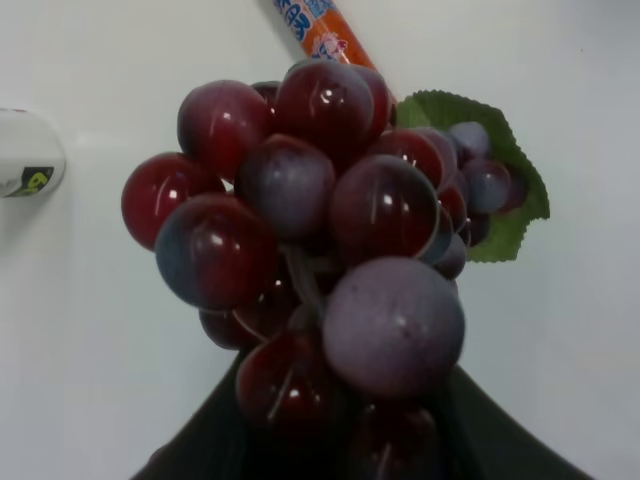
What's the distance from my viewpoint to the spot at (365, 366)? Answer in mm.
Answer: The spot at (365, 366) sits about 80 mm away.
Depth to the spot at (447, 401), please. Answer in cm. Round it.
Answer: I'd estimate 9 cm.
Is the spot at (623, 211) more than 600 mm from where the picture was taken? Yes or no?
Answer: no
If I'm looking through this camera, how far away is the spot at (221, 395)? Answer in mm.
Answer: I'd say 95 mm.
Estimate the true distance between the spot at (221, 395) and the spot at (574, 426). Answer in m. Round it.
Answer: Close to 0.31 m.
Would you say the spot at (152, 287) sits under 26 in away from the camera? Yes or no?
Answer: yes
